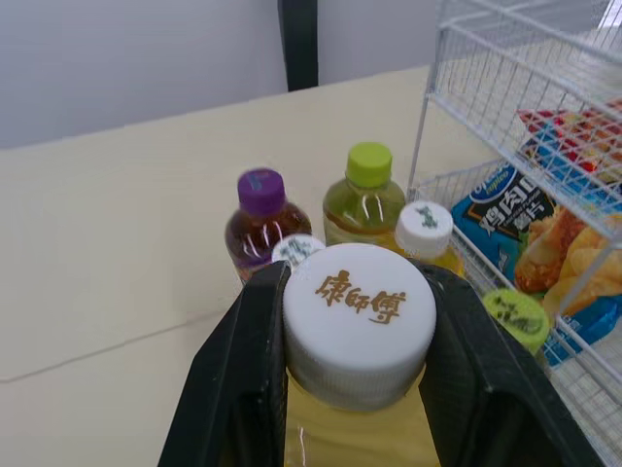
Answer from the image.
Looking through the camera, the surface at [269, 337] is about 2.6 in away.
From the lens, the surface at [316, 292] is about 3.1 in away.
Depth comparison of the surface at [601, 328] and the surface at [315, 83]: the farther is the surface at [315, 83].
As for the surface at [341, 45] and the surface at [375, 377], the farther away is the surface at [341, 45].
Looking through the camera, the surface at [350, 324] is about 2.9 in away.
